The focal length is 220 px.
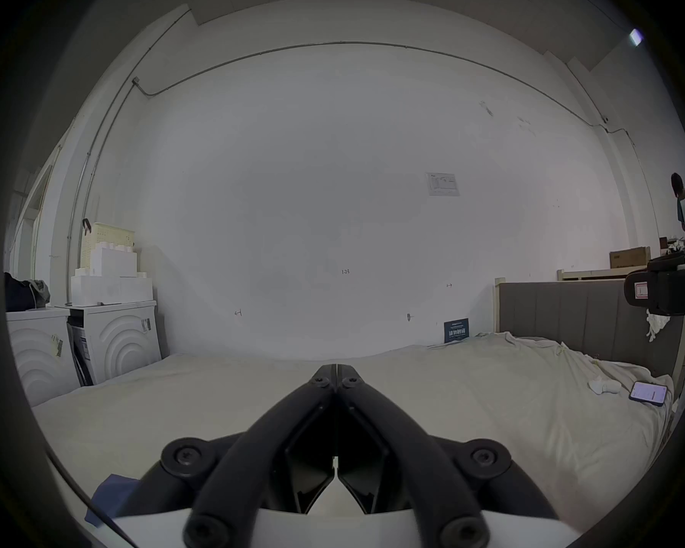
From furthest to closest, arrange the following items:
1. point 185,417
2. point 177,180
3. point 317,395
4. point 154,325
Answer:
point 177,180, point 154,325, point 185,417, point 317,395

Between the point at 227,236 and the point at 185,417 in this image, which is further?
the point at 227,236

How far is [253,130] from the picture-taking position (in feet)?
3.988

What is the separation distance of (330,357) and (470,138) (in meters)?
1.800

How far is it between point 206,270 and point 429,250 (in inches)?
53.25

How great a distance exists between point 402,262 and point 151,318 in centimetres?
157.9

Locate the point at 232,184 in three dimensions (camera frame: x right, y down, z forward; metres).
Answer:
(-0.705, -0.573, 1.195)

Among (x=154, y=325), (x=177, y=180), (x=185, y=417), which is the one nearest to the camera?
(x=185, y=417)

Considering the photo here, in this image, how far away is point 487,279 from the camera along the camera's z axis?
1.189m

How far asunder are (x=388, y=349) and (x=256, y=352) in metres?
0.756

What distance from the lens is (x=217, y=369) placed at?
86.9 centimetres

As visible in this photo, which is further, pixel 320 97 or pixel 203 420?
pixel 320 97

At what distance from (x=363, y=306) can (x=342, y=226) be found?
18.02 inches

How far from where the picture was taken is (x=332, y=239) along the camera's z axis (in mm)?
1187

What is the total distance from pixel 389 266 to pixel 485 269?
647 millimetres

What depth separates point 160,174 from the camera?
1195 millimetres

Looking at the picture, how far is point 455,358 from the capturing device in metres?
0.852

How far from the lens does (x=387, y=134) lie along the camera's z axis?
122.4 centimetres

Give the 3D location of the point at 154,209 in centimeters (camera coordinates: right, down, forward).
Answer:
(-143.0, -49.4, 118.4)

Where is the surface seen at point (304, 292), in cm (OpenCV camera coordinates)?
(-20.7, 10.4, 117.0)

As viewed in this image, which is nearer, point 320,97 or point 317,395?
point 317,395

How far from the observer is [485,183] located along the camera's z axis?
121.9 cm

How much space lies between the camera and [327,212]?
1194 millimetres
